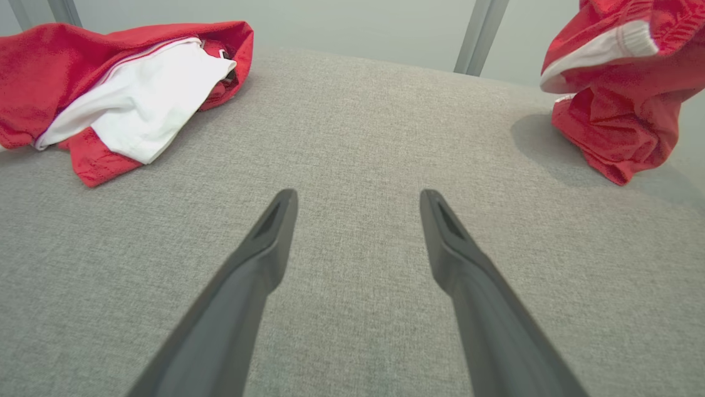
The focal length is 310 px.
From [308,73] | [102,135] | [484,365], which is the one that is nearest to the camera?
[484,365]

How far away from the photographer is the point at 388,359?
6.20 inches

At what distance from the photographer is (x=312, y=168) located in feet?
0.76

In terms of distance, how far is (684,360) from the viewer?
16.7 cm

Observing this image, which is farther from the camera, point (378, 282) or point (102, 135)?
point (102, 135)

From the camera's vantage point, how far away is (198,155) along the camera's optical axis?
9.09 inches

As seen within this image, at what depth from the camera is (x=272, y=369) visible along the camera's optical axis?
0.494 ft

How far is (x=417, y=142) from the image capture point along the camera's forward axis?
0.27 meters

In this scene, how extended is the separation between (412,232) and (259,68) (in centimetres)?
28.0

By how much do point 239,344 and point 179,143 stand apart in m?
0.22

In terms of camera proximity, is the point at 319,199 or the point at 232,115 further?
the point at 232,115

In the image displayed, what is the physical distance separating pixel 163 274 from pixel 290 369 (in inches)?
3.44

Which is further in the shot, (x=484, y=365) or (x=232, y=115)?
(x=232, y=115)

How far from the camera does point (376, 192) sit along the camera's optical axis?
8.77 inches

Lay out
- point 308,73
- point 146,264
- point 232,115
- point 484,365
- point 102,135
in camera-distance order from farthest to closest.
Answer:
point 308,73, point 232,115, point 102,135, point 146,264, point 484,365

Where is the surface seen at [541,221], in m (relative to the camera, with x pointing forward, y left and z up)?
(0.220, -0.135, -0.016)

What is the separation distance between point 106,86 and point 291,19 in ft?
1.86

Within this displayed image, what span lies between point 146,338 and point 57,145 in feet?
0.60

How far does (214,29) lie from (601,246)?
366mm

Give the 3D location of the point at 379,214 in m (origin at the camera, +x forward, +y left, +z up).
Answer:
(0.210, -0.019, -0.011)

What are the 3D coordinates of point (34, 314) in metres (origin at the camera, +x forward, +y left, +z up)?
(0.152, 0.164, -0.060)

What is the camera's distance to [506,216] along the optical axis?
22.0 cm

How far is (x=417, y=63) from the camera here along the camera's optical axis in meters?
0.73
